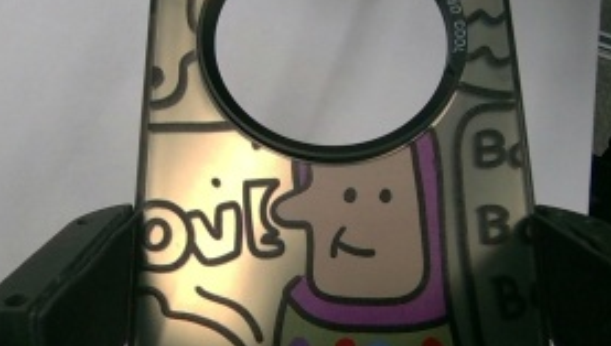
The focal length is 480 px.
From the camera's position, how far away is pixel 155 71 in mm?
94

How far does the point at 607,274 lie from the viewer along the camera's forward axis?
0.224 ft

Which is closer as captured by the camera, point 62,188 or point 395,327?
point 395,327

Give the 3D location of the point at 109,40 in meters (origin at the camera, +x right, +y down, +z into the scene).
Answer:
(-0.091, -0.061, 0.221)

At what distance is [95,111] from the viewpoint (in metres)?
0.201

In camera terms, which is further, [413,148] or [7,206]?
[7,206]

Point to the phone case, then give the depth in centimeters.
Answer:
(342, 258), 8.4 centimeters

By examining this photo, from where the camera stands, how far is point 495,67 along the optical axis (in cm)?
9.7

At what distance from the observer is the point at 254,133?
90 millimetres

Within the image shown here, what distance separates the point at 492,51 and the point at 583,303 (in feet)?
0.165

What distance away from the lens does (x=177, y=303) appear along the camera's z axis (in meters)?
0.081

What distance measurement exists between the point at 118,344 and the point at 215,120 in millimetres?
44

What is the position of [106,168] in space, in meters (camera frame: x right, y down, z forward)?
(-0.080, -0.002, 0.189)

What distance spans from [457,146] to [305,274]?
0.037 meters

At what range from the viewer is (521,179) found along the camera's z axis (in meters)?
0.090

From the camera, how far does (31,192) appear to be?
0.180 meters

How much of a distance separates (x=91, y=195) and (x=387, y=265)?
0.139m
